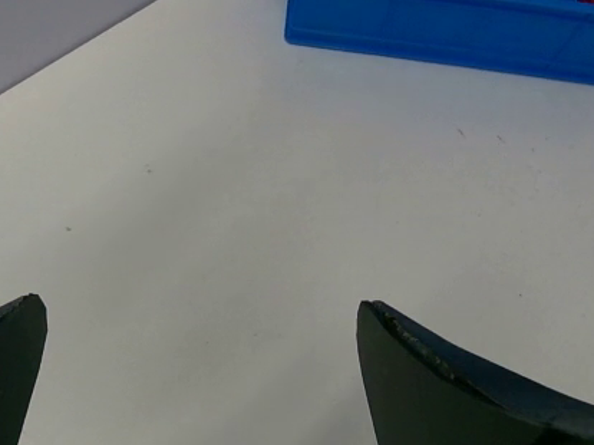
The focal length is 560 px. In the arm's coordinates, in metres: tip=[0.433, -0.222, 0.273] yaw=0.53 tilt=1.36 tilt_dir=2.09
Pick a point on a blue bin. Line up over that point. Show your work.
Blue bin: at (448, 19)
Going straight down, the gripper lands at: (199, 443)
Offset right in the picture ≈ 0.207 m
Offset up in the picture ≈ 0.345 m
Picture right, in the arm's axes = (cos(yaw), sin(yaw)) = (cos(0.53), sin(0.53)) = (0.863, 0.506)
Picture up, in the arm's axes = (-sin(yaw), cos(yaw)) = (-0.506, 0.863)
Move = offset right * picture right + offset up * picture up = 0.207 * (0.863, 0.506) + 0.345 * (-0.506, 0.863) = (0.004, 0.402) m
Goal = tip + move = (0.433, -0.222) + (0.004, 0.402) = (0.437, 0.180) m
Length of the move = sqrt(0.004^2 + 0.402^2) = 0.402 m
Lined up already (within 0.02 m)? 0.402 >= 0.02, so no
